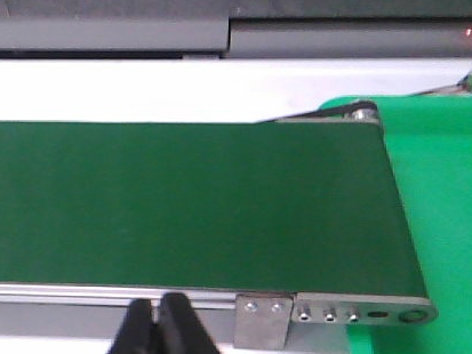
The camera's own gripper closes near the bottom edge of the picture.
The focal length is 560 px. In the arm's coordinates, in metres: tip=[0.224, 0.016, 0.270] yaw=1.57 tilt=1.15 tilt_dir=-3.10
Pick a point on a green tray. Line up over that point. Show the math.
Green tray: at (455, 268)
Where the gripper would land: below the picture
Offset right in the picture ≈ 0.189 m
Offset up in the picture ≈ 0.179 m
Picture right, in the arm's axes = (cos(yaw), sin(yaw)) = (cos(1.57), sin(1.57)) = (0.001, 1.000)
Picture up, in the arm's axes = (-sin(yaw), cos(yaw)) = (-1.000, 0.001)
Move = offset right · picture right + offset up · picture up = 0.189 · (0.001, 1.000) + 0.179 · (-1.000, 0.001) = (-0.179, 0.189) m
Goal = tip + move = (0.224, 0.016) + (-0.179, 0.189) = (0.045, 0.205) m
Distance to move = √((-0.179)² + 0.189²) = 0.260 m
Lined up before moving (within 0.02 m)? 0.260 ≥ 0.02, so no
